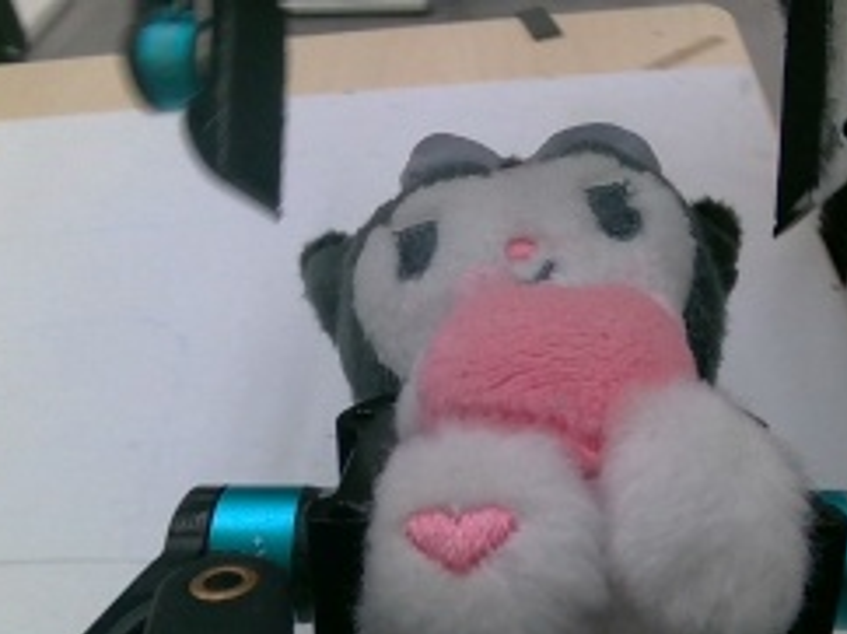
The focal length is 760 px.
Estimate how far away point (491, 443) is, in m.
0.067
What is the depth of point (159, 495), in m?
0.312
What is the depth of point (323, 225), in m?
0.406
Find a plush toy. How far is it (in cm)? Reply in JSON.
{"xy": [589, 544], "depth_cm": 6.1}
